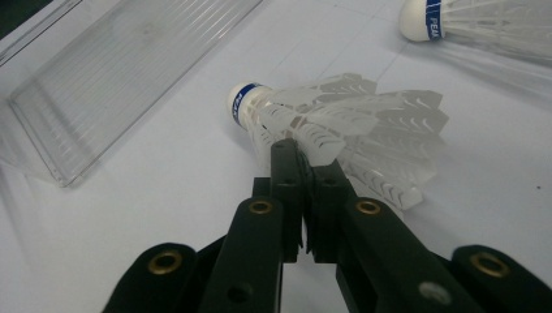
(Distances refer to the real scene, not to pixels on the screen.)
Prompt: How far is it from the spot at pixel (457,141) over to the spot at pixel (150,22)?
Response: I'd say 256 millimeters.

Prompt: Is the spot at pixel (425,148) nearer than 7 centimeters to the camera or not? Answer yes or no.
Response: no

